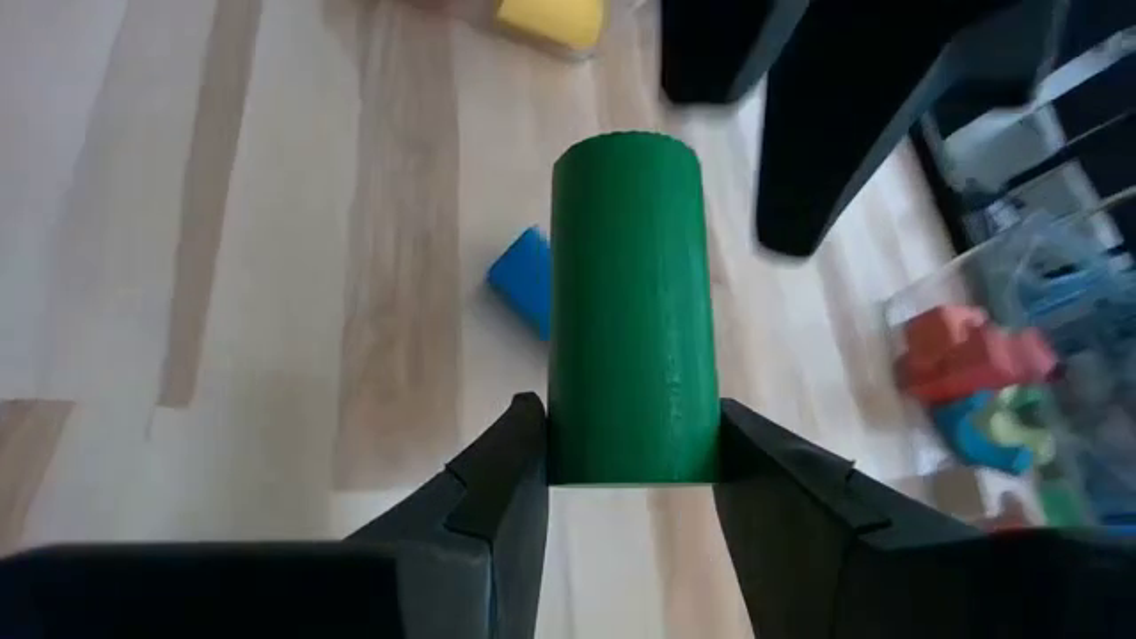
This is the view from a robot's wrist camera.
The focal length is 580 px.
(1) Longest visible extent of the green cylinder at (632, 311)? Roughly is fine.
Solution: ~6 centimetres
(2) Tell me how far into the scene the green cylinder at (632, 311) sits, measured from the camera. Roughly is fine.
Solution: ~9 centimetres
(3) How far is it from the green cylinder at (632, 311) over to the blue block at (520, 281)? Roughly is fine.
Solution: ~15 centimetres
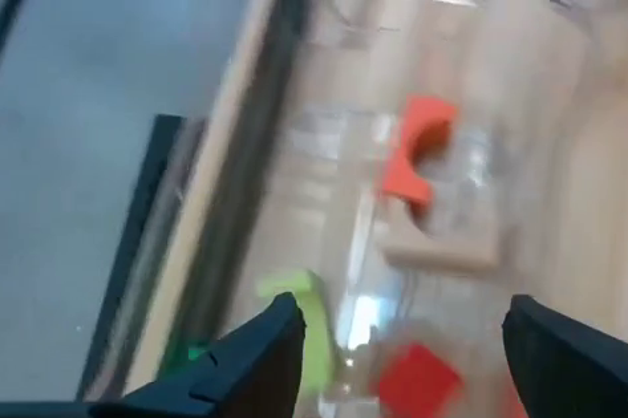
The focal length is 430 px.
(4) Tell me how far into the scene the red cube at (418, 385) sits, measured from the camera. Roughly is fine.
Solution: ~18 centimetres
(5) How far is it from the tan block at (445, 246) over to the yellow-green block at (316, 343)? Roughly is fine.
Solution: ~9 centimetres
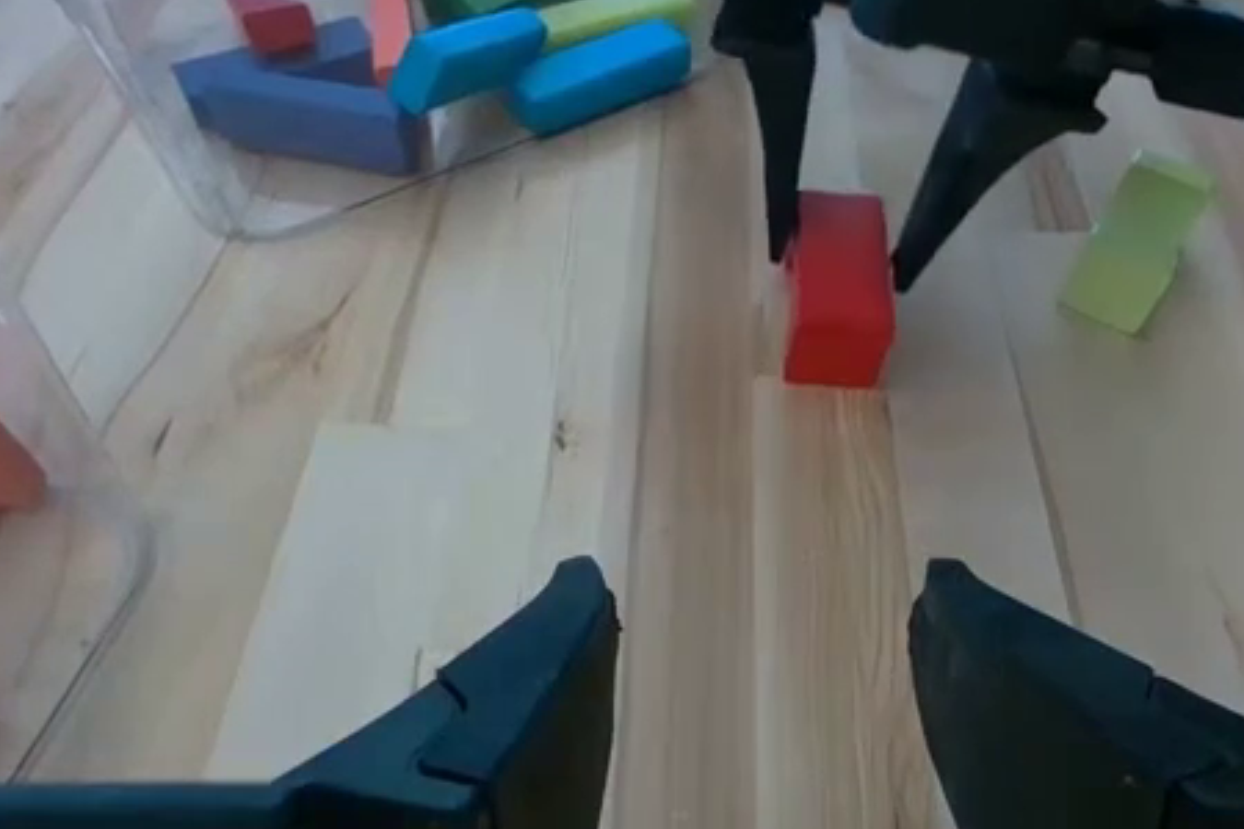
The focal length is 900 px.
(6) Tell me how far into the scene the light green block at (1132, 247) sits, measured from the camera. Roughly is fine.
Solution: ~30 centimetres
